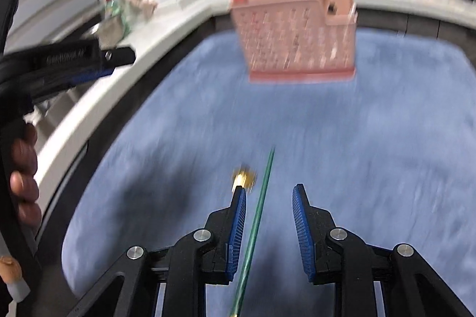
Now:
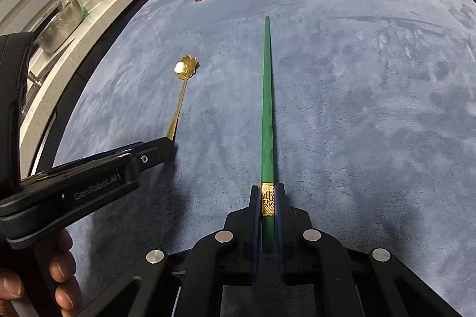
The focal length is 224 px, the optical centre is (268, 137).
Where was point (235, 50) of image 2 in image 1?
[292, 176]
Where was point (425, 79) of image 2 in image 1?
[439, 238]
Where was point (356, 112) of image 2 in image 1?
hidden
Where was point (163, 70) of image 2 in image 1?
[216, 167]
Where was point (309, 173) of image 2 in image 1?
hidden
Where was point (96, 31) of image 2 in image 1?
[138, 69]
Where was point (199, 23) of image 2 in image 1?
[255, 118]
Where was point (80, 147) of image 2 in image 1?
[118, 208]
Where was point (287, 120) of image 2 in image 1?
hidden
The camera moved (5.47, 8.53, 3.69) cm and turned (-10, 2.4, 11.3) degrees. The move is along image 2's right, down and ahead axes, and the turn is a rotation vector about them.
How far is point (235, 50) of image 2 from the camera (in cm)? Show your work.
In image 1: (292, 176)
Lens distortion: too large to triangulate
Estimated depth: about 21.9 cm
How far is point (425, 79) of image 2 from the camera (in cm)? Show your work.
In image 1: (439, 238)
Lens distortion: too large to triangulate
Estimated depth: about 14.6 cm
